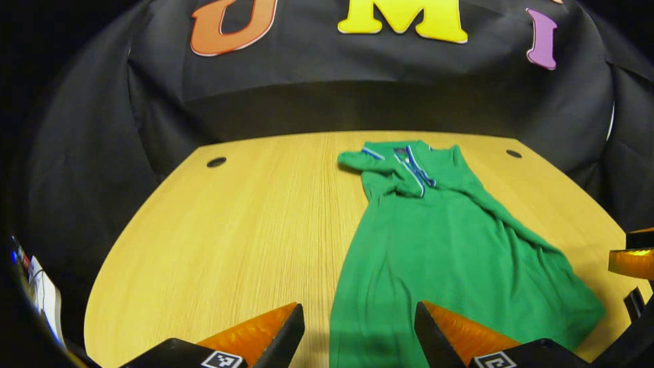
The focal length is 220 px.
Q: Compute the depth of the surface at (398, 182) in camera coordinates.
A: ~34.2 centimetres.
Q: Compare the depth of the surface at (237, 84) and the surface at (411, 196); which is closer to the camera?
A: The surface at (411, 196).
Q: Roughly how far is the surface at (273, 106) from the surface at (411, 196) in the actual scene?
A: ~43.1 centimetres.
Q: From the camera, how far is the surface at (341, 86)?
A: ~48.0 centimetres.
